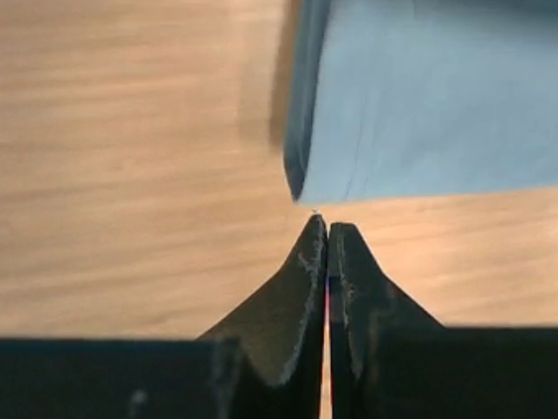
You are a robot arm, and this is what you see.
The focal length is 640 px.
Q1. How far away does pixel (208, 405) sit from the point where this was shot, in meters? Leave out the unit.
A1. 0.034

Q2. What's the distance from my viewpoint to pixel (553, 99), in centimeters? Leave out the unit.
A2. 24.7

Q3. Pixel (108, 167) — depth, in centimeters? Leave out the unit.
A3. 23.5

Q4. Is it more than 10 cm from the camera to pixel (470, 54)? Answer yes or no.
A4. Yes.

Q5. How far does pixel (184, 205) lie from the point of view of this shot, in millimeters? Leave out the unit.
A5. 254

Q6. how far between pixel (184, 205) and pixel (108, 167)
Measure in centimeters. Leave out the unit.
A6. 3.3

